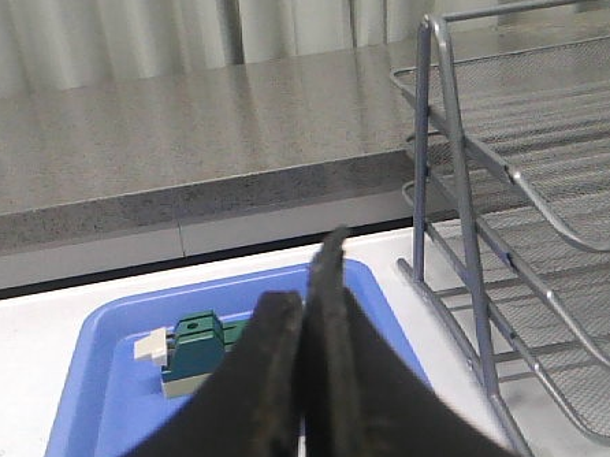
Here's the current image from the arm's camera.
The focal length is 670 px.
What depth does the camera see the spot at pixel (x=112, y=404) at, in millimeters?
538
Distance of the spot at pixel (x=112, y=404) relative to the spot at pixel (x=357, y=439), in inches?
19.8
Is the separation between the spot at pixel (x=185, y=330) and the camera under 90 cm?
Yes
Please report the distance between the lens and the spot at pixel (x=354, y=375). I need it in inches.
3.4
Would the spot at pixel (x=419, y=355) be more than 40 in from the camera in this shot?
No
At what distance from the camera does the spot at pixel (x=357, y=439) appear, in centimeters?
7.3
